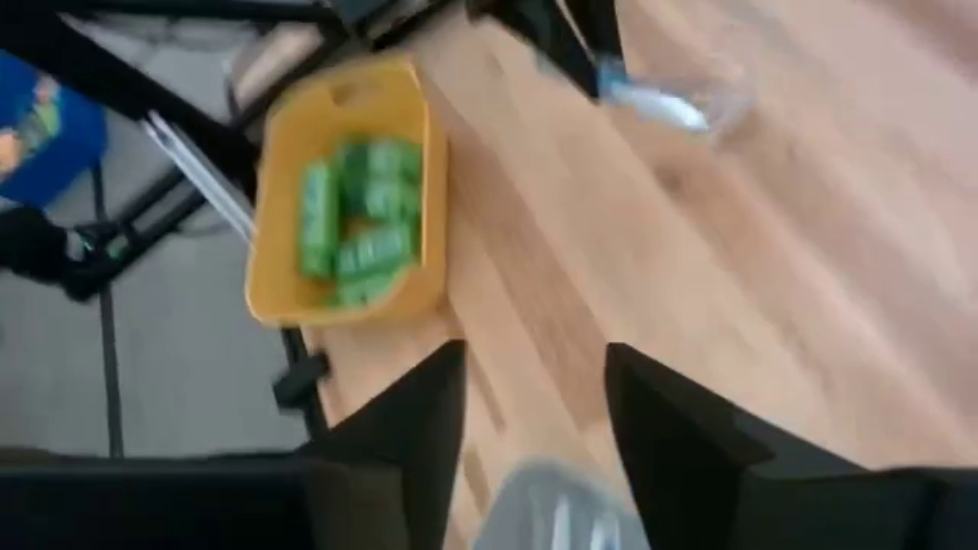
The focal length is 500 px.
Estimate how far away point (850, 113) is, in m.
0.311
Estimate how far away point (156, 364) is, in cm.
176.4
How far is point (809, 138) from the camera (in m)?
0.317
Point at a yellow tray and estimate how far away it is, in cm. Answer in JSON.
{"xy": [407, 113], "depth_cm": 42.1}
